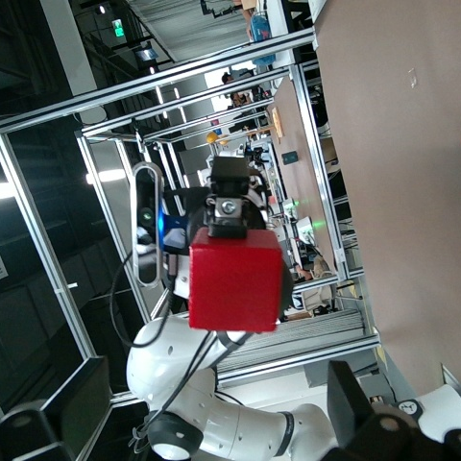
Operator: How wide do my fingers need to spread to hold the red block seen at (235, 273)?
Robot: The red block seen at (235, 273): about 6.3 centimeters.
